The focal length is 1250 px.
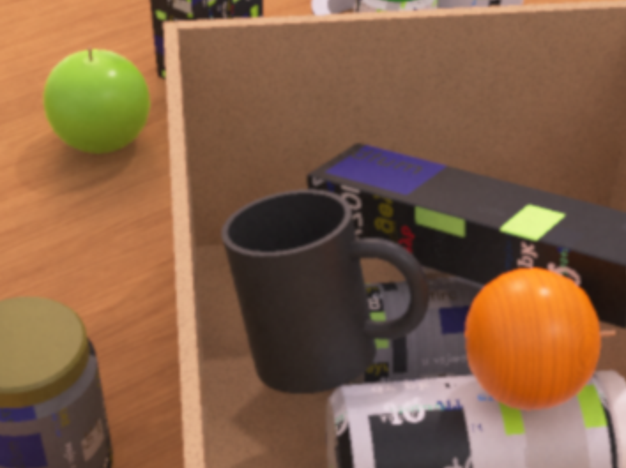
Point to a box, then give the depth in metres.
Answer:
(501, 228), 0.640 metres

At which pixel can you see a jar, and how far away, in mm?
(480, 465), 601 mm

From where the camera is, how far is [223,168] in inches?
31.53

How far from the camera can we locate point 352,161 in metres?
0.72

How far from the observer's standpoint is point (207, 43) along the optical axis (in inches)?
29.14

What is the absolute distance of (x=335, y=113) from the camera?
0.78 m

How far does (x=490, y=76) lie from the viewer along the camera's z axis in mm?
777

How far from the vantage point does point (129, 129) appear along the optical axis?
0.90 meters

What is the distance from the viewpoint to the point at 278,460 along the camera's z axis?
0.70 m
